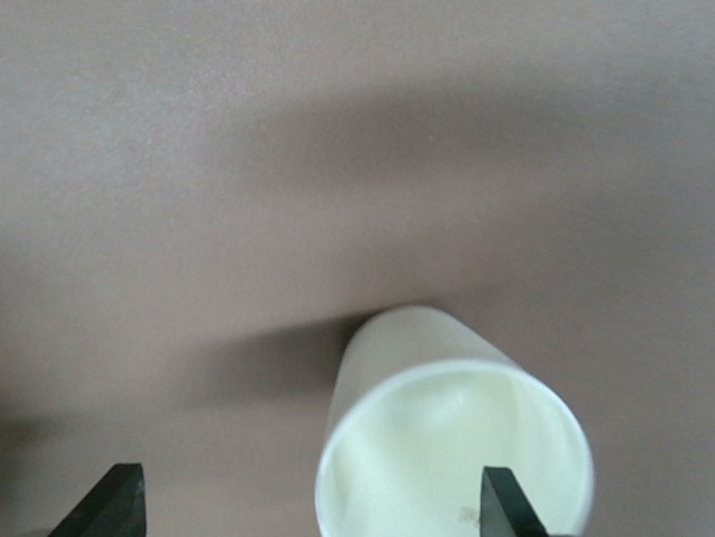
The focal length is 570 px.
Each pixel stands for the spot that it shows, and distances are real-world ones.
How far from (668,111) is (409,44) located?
3.99 inches

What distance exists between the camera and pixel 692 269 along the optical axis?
23.2 cm

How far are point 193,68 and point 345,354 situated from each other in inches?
4.69

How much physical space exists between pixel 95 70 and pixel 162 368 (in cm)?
11.4

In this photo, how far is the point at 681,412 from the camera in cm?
24.7

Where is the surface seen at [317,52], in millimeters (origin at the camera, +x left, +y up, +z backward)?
(14, 77, -204)

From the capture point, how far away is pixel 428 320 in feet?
0.676

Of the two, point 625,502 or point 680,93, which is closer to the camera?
point 680,93

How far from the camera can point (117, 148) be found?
0.207 metres

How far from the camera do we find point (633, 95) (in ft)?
0.703

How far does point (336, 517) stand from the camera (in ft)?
0.532

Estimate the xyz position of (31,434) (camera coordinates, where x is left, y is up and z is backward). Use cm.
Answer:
(13.4, -6.8, -23.0)

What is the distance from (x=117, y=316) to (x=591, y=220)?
0.622ft

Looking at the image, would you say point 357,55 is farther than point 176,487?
No

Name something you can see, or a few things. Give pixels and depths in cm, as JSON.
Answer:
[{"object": "cup", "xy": [447, 481], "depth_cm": 20.4}]

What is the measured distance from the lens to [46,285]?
0.217 metres

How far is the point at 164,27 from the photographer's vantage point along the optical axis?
0.653ft

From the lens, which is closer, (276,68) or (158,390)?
(276,68)
